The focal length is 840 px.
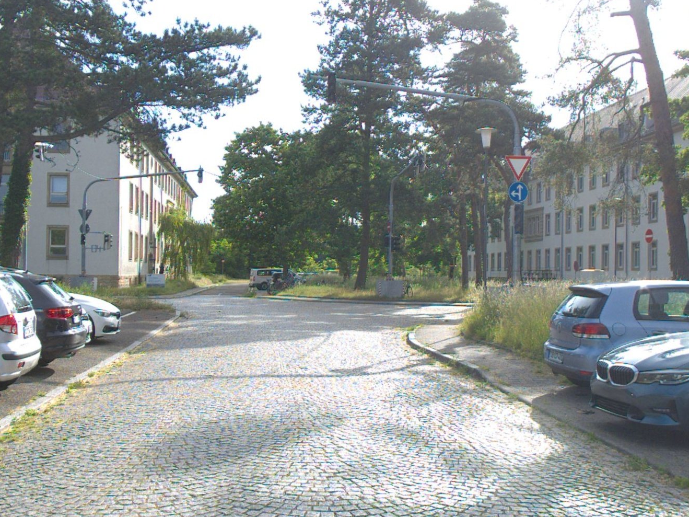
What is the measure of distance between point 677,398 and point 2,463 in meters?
6.12

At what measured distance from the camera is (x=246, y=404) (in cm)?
991

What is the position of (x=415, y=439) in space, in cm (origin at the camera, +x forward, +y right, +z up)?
(810, 67, -165)

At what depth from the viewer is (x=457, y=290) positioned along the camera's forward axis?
2119 inches

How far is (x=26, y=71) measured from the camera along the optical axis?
26208mm

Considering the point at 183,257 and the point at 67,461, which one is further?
the point at 183,257

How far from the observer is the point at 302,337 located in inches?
796

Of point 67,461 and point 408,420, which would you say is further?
point 408,420

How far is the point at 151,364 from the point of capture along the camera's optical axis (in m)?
14.5

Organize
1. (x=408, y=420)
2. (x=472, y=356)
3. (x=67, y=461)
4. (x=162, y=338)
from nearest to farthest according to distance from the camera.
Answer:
(x=67, y=461)
(x=408, y=420)
(x=472, y=356)
(x=162, y=338)

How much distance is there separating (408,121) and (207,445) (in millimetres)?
49854

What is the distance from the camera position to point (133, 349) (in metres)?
17.6

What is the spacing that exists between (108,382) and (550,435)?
260 inches

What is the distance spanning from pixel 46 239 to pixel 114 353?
43516mm

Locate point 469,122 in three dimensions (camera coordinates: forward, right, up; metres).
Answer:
(47.42, 6.90, 7.21)

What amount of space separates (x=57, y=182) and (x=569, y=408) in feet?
172

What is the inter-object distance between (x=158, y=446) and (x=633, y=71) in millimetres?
25250

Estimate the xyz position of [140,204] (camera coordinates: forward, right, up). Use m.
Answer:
(67.03, -16.43, 4.16)

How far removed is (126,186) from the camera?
2371 inches

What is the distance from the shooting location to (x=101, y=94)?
29.3 m

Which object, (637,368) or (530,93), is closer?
(637,368)

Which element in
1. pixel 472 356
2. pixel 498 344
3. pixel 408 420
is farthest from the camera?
pixel 498 344

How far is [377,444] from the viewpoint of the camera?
7.84m
